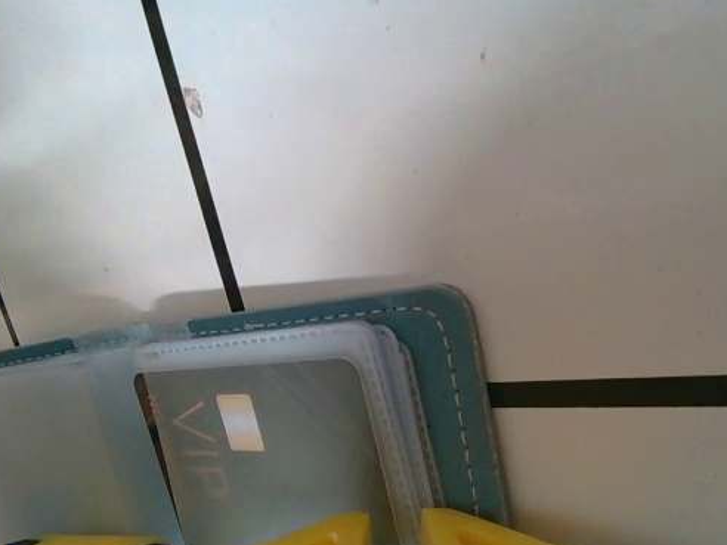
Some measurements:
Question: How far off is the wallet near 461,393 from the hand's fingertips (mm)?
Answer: The wallet near 461,393 is 27 mm away.

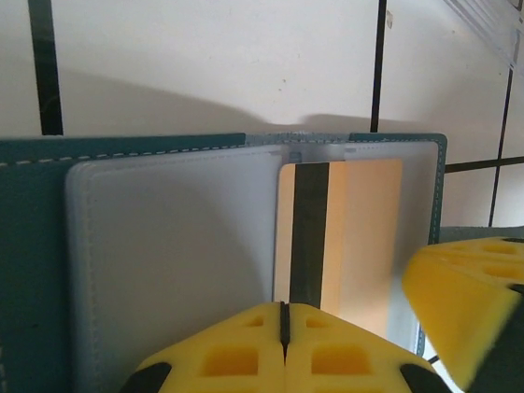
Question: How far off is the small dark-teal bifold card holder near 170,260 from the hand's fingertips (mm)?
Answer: The small dark-teal bifold card holder near 170,260 is 33 mm away.

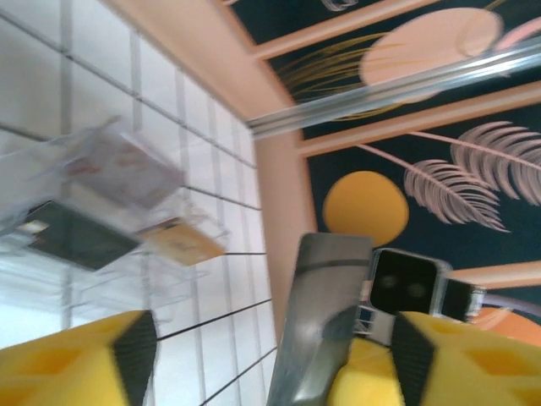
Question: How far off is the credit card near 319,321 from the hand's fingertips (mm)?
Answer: The credit card near 319,321 is 34 mm away.

